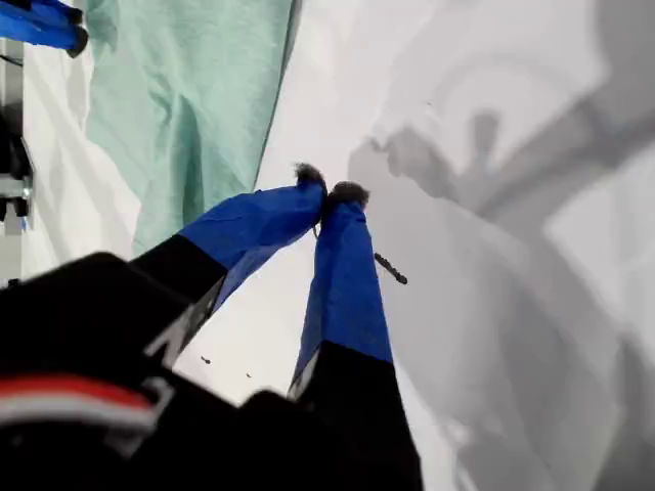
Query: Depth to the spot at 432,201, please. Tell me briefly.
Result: Maybe 189 mm.
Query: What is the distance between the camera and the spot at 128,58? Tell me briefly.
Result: About 329 mm.
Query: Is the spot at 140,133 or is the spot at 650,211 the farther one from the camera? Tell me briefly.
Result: I think the spot at 140,133.
